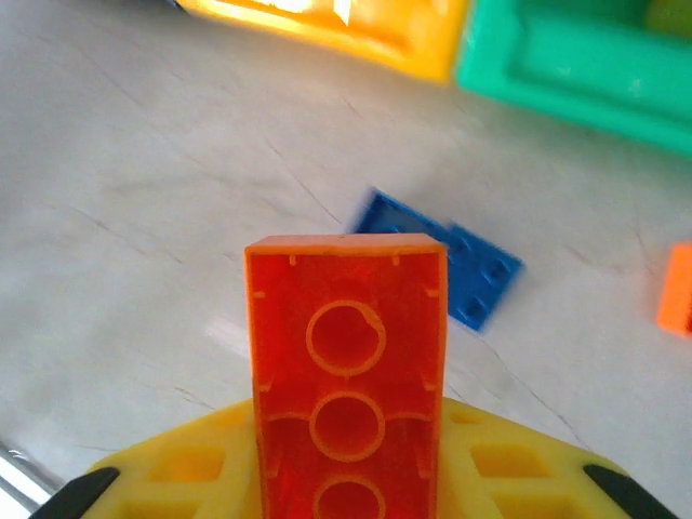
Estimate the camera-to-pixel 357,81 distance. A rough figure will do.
19 cm
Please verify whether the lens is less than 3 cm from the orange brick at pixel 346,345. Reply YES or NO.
NO
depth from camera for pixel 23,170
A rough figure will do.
24 cm
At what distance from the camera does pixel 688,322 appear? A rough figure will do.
14 cm
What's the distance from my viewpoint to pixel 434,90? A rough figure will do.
18 cm
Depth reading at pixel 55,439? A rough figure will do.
24 cm
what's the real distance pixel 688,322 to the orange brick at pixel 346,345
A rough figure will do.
14 cm
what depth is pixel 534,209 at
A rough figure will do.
17 cm
